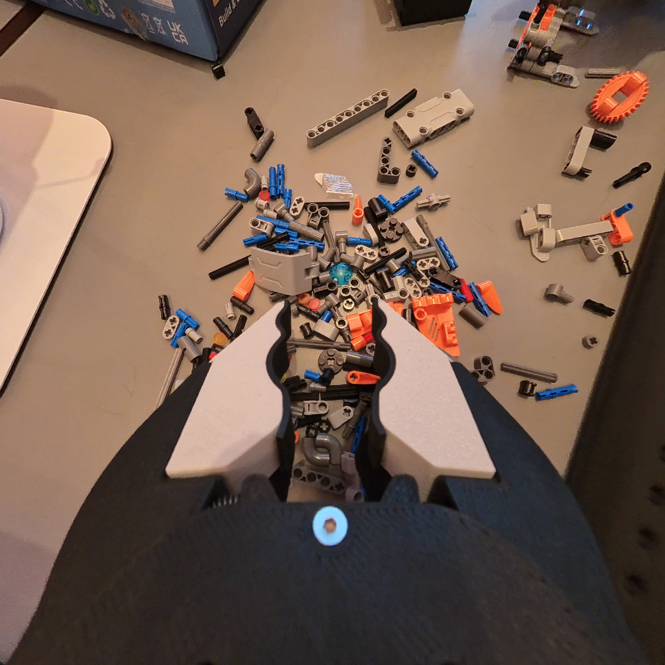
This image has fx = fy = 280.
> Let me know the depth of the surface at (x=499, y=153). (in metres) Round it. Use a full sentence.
In this image, the depth of the surface at (x=499, y=153) is roughly 0.20 m.
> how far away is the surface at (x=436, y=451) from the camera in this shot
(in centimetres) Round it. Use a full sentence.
In camera coordinates, the surface at (x=436, y=451) has a depth of 7 cm.
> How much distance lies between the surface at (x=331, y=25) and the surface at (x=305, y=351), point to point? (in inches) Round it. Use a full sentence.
The surface at (x=331, y=25) and the surface at (x=305, y=351) are 11 in apart.
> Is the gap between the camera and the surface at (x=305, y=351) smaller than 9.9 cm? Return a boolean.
false
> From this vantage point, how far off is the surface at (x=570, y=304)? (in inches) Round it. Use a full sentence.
The camera sees the surface at (x=570, y=304) at a depth of 7 in.
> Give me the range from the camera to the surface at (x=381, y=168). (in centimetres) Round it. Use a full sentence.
Measured from the camera, the surface at (x=381, y=168) is 19 cm away.
